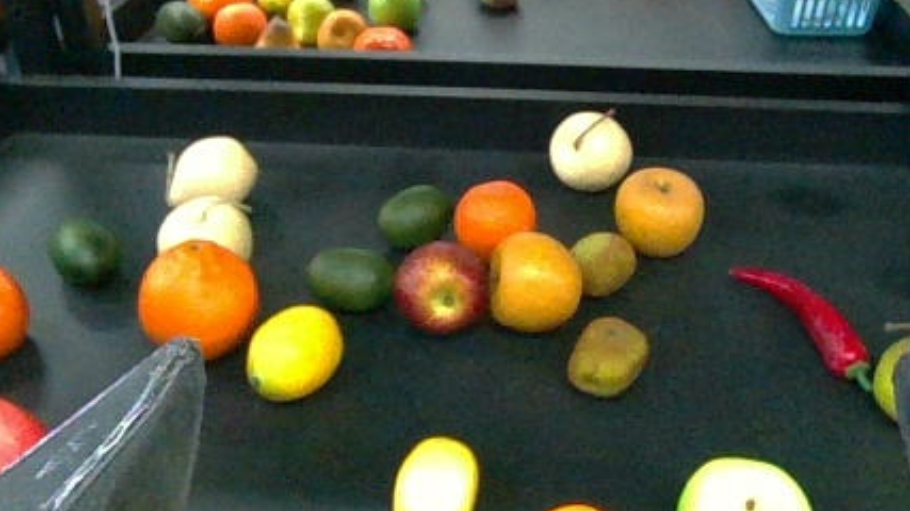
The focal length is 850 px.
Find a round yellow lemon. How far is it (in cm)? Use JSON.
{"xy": [295, 354], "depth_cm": 65.5}
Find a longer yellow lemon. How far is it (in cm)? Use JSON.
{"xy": [435, 492], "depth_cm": 55.6}
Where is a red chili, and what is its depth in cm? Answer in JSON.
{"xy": [810, 314], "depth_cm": 73.4}
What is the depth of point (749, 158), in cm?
100.5
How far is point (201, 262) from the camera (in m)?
0.689
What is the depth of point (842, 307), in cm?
77.2
